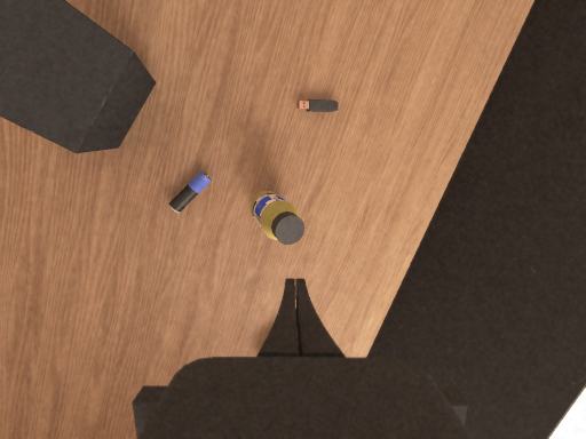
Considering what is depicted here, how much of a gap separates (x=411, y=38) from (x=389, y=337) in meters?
0.69

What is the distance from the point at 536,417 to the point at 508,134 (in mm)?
547

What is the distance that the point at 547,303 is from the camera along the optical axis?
1.349 feet

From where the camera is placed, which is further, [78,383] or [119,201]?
[78,383]

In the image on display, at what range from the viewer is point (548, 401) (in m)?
0.39

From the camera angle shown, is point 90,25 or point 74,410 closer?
point 90,25

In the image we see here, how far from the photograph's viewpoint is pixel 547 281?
1.368 feet

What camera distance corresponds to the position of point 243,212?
286 millimetres

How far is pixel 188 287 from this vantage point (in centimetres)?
29.0

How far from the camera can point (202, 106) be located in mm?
236

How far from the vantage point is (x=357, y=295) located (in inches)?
16.21

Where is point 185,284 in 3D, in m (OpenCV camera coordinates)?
(-0.133, 0.080, 0.288)

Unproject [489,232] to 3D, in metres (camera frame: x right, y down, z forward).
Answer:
(0.432, 0.029, 0.509)

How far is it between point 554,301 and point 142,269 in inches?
25.58

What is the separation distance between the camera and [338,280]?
383mm

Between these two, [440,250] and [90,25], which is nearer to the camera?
[90,25]

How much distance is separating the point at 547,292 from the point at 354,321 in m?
0.35
